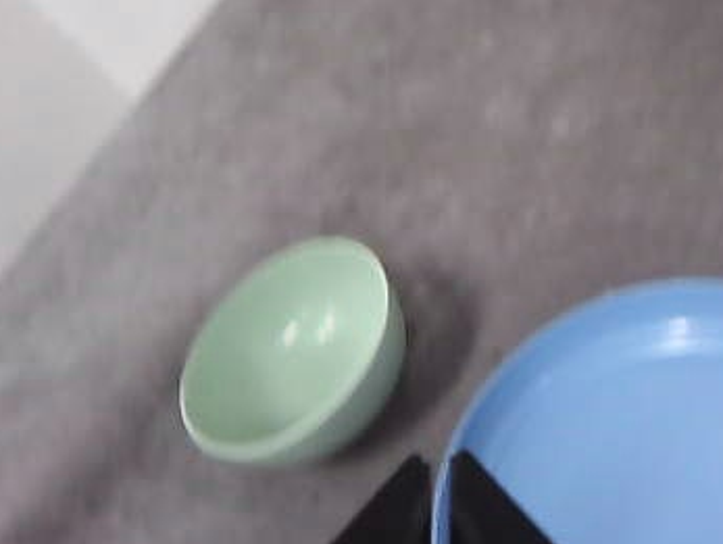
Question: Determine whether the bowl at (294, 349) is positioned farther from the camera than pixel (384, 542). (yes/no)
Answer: Yes.

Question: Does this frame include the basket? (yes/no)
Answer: No.

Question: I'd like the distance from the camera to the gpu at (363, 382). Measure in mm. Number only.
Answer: Not in view.

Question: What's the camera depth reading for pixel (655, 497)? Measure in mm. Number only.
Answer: 390

